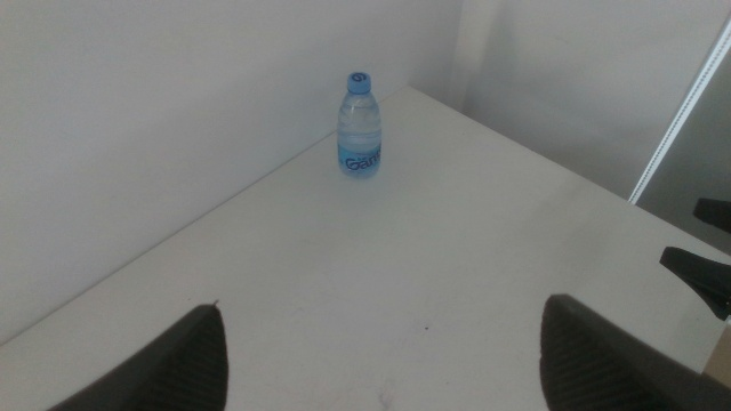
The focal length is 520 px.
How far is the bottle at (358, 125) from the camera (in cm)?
74.8
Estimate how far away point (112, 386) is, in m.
0.082
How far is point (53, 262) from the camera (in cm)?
60.2
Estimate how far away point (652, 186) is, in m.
0.926
